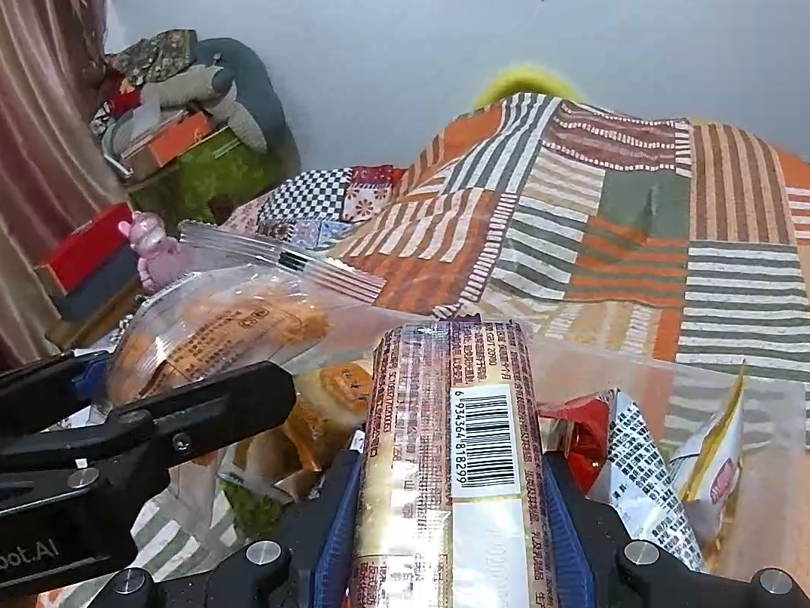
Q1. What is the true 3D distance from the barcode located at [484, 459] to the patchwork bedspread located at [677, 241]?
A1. My estimate is 0.439 metres.

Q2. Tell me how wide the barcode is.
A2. Probably around 0.015 metres.

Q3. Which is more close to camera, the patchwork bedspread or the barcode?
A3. The barcode, I think.

